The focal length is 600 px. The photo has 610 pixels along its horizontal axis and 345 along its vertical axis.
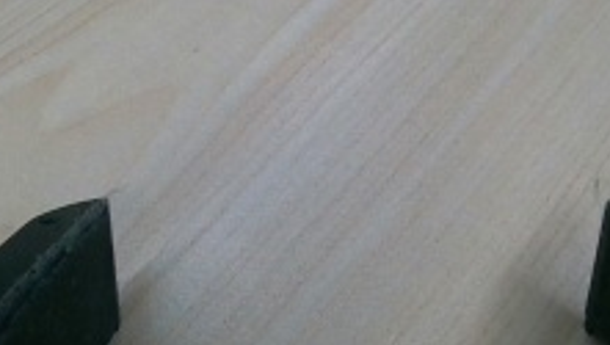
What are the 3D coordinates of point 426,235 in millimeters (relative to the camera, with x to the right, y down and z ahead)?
(22, 12, 110)

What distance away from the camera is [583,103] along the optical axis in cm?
12.5

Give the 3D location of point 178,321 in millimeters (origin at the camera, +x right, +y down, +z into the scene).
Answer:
(-22, 26, 102)

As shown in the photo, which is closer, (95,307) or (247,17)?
(95,307)

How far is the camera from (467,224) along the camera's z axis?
111 millimetres

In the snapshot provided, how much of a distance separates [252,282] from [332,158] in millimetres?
29

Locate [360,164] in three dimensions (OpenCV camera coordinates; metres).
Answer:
(0.011, -0.002, 0.117)

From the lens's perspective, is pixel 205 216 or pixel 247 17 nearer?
pixel 205 216

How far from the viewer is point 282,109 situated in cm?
12.4

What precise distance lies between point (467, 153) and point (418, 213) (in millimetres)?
17

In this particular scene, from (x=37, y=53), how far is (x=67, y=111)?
0.060 feet

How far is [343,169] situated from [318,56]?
29mm

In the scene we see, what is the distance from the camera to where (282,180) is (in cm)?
11.5

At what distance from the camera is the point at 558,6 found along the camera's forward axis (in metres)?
0.139

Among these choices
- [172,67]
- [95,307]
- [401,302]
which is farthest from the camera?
[172,67]

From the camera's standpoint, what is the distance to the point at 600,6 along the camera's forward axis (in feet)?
0.455

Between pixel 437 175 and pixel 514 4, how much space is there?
0.051m

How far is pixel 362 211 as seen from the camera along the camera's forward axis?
0.112m

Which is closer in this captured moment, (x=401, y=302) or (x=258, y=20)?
(x=401, y=302)

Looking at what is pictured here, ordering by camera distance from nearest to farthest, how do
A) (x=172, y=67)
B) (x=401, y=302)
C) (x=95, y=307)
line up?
(x=95, y=307), (x=401, y=302), (x=172, y=67)

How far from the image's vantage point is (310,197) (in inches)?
4.47

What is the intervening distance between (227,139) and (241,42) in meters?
0.025

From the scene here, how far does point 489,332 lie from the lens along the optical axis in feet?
0.331
